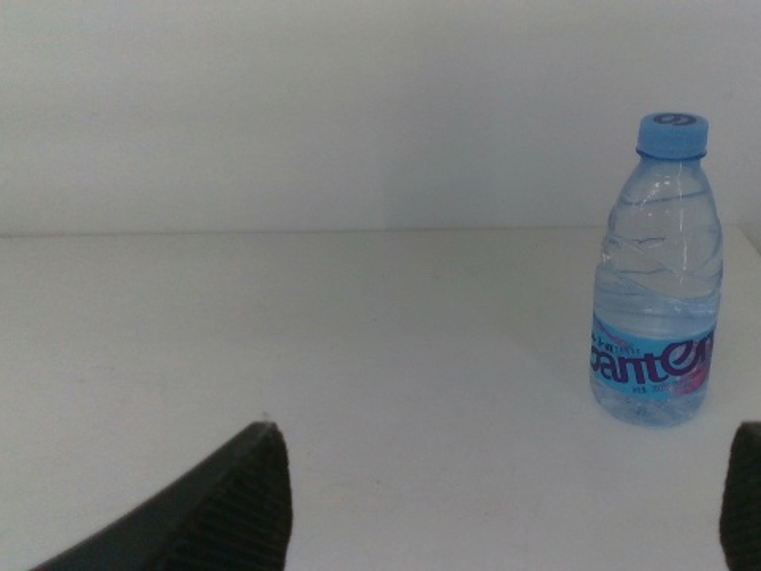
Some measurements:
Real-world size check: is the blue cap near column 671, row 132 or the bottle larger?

bottle

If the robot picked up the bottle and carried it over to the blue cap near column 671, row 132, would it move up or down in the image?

up

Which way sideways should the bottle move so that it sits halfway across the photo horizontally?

left

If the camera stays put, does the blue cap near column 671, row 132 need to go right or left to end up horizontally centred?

left

